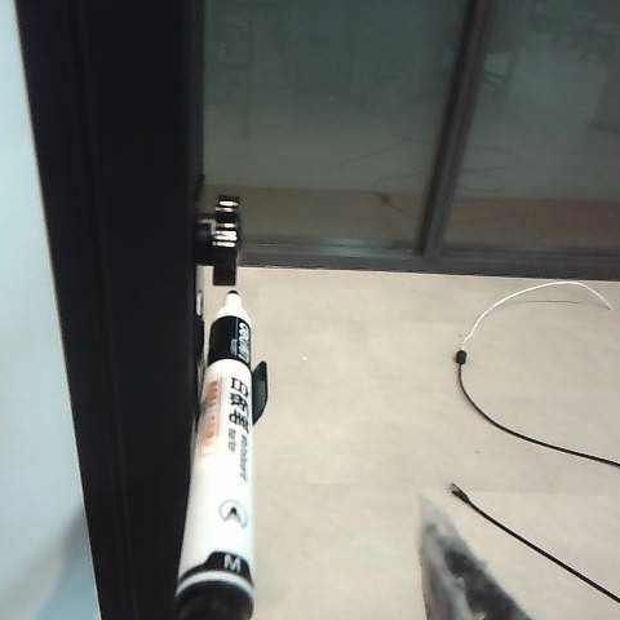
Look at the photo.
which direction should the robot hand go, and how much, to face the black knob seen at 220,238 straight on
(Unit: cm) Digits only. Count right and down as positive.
0.2, -2.3
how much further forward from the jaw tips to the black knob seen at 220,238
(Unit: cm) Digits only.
6.6
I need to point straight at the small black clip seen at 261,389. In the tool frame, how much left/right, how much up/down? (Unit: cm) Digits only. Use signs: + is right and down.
1.3, 3.3
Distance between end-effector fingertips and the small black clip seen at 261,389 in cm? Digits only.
8.6
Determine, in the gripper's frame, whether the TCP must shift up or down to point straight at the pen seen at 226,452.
down
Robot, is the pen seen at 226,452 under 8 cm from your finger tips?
Yes.
